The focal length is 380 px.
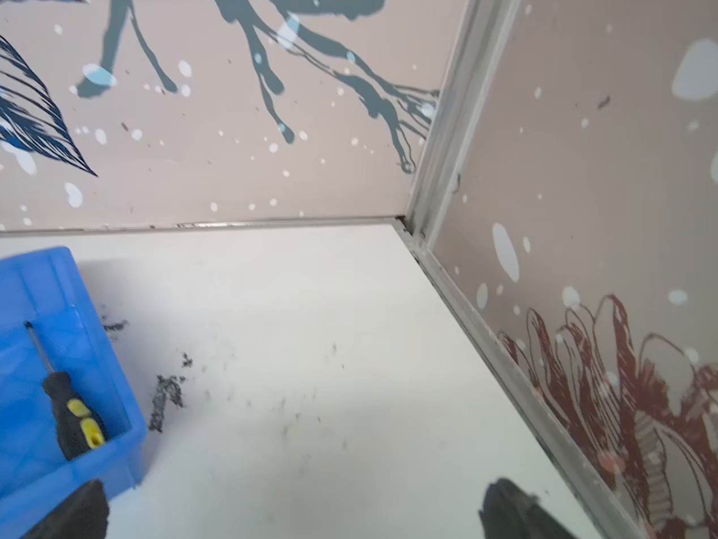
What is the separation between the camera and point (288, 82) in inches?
17.02

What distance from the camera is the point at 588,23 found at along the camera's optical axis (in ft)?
1.16

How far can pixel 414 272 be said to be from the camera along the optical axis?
0.46m

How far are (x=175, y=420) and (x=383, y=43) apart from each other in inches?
16.46

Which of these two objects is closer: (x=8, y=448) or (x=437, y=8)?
(x=8, y=448)

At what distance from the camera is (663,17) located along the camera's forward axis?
0.998ft

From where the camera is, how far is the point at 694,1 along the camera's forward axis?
0.945ft

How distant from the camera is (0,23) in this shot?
0.31m

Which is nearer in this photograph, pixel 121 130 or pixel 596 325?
pixel 596 325

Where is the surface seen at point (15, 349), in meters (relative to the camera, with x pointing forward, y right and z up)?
(0.265, -0.276, -0.060)

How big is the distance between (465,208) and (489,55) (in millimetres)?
159

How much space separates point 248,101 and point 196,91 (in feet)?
0.19

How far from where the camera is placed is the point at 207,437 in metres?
0.26

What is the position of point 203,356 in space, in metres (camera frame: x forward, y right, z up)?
(0.308, -0.134, -0.070)

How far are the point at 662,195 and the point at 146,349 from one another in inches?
16.00

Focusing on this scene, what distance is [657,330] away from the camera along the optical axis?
32.0 cm

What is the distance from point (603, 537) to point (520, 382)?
161mm

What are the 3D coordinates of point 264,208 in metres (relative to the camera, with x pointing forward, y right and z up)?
(0.509, -0.131, 0.077)

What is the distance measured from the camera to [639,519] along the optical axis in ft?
1.11

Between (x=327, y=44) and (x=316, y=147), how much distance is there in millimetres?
109

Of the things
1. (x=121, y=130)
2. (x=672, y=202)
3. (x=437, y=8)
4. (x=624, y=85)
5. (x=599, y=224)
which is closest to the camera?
(x=672, y=202)

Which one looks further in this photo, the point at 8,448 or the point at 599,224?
the point at 599,224

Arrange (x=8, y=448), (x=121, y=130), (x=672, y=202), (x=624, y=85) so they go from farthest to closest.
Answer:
(x=121, y=130) → (x=624, y=85) → (x=672, y=202) → (x=8, y=448)
